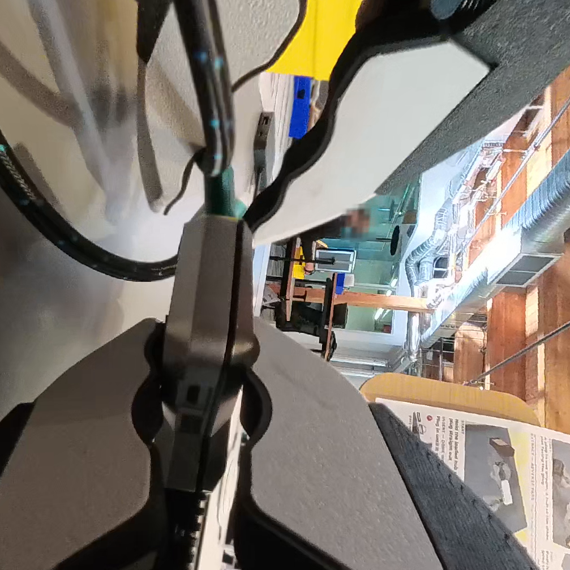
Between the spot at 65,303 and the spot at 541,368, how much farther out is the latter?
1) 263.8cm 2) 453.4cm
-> 2)
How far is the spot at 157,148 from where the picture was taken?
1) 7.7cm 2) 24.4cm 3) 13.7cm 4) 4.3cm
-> 3)
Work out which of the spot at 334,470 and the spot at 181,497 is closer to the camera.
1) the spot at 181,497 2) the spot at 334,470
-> 2)
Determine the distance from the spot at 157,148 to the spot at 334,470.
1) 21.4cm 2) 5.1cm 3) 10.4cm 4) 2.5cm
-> 3)
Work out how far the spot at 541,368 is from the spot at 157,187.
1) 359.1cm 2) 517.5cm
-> 2)
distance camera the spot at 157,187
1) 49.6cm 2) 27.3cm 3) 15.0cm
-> 3)
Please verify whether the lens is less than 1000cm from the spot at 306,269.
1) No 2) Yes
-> 2)
